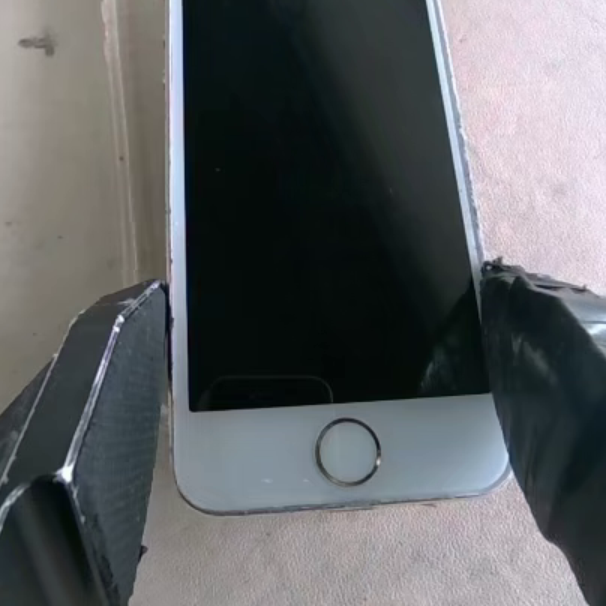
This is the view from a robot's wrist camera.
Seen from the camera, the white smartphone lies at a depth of 9 centimeters.
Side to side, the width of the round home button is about 1 centimeter.
